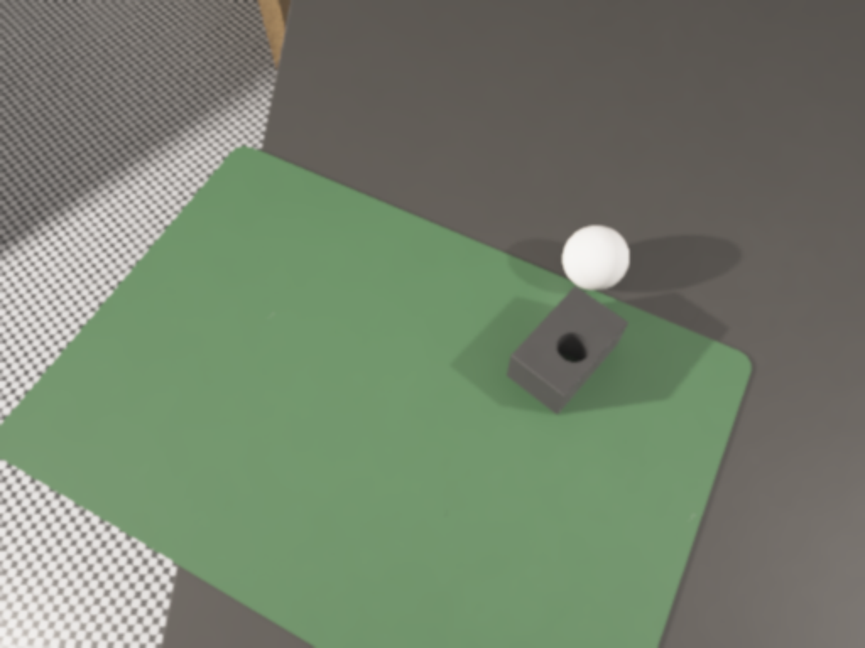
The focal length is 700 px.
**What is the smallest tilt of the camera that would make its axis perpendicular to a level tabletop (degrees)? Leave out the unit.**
28

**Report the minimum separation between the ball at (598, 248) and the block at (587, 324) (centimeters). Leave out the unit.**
1.1

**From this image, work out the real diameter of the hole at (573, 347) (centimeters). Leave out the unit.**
2.0

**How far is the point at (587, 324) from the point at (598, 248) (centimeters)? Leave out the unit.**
5.2

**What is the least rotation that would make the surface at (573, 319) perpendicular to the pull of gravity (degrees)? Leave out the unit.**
0

